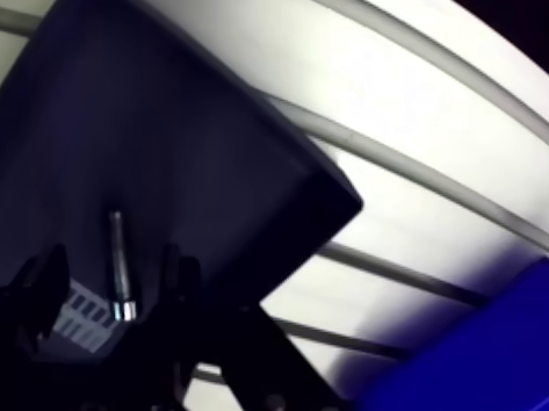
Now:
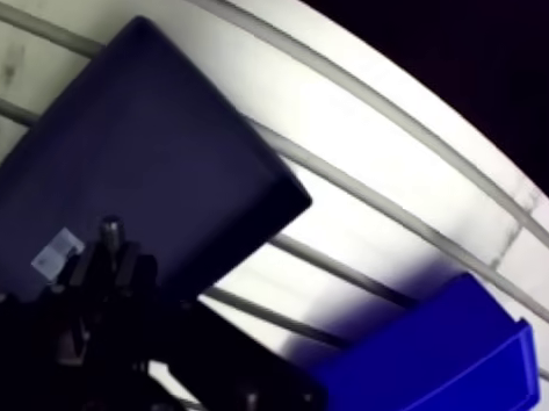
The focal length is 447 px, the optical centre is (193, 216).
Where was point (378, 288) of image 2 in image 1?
[443, 287]
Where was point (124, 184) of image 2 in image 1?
[106, 198]
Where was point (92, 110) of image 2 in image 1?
[48, 108]
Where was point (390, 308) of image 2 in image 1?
[458, 309]
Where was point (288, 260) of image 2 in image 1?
[334, 269]
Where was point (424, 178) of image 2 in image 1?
[496, 149]
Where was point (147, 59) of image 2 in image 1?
[110, 29]
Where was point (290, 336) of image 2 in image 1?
[340, 352]
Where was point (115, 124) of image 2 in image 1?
[81, 123]
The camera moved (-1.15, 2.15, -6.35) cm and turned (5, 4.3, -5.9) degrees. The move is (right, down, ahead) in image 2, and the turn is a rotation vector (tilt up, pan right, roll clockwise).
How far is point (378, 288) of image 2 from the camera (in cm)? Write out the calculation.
Same point in image 1: (443, 287)
Lens distortion: too large to triangulate
Depth by eye ≈ 28.5 cm
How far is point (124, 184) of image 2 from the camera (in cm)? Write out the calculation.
Same point in image 1: (106, 198)
Lens distortion: small
Without the rotation = (106, 198) rotated by (-5, -4.3, 5.9) degrees = (71, 226)
Shift in x = 71 − 124 = -53 px
Pixels from centre = 71 − 193 = -122 px
Depth = (focal length × move right − pixels from centre × move ahead) ÷ shift = (447 × (-1.15) − (-122) × (-6.35)) ÷ (-53) = (-514.05 − 774.7) ÷ (-53) = -1288.75 ÷ (-53) = 24.3 cm
